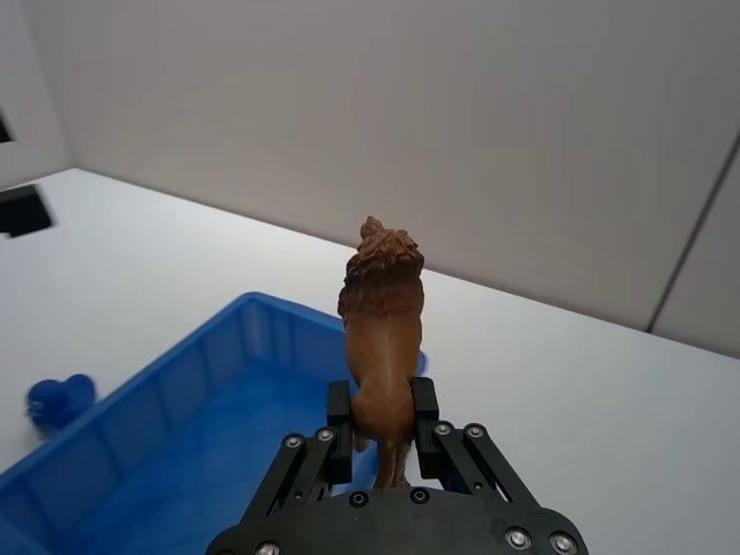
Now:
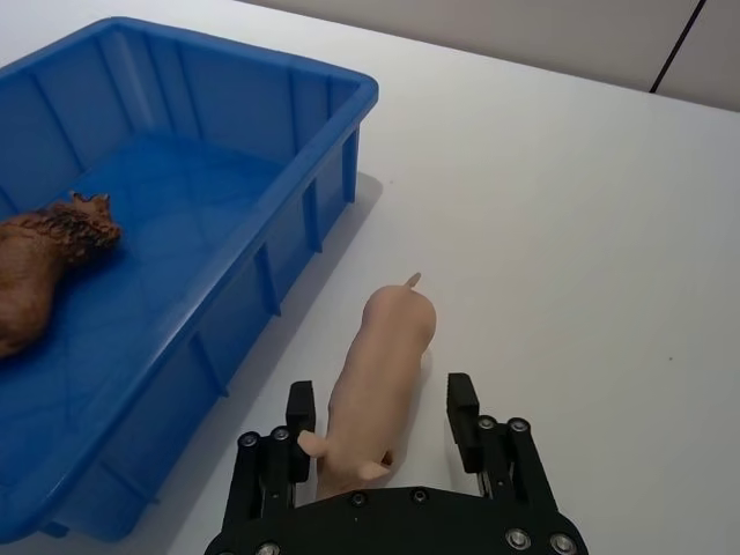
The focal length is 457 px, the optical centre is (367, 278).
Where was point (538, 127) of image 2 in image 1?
[553, 364]
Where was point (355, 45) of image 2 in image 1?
hidden
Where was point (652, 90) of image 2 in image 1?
[648, 330]
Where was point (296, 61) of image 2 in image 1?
hidden
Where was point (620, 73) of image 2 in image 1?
[621, 314]
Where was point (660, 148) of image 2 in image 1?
[655, 388]
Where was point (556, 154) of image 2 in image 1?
[568, 390]
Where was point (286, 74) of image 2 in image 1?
hidden
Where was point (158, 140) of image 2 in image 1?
[265, 368]
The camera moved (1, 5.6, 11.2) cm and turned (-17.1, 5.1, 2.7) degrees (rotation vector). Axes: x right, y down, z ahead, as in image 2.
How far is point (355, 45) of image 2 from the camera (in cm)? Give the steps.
Match in image 1: hidden, so can't triangulate
Depth: about 41.6 cm
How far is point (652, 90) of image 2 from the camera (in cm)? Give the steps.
Match in image 1: (648, 330)
Lens distortion: small
Corrected for the turn = (648, 330) rotated by (17.1, -5.1, -2.7) degrees = (597, 181)
Disparity in y = 181 - 90 = 91 px
Pixels from centre = 181 - 278 = -97 px
Depth = (focal length * move down - pixels from centre * move ahead) / disparity = (457 * 5.6 - (-97) * 11.2) / 91 = (2559.2 - (-1086.4)) / 91 = 3645.6 / 91 = 40.1 cm
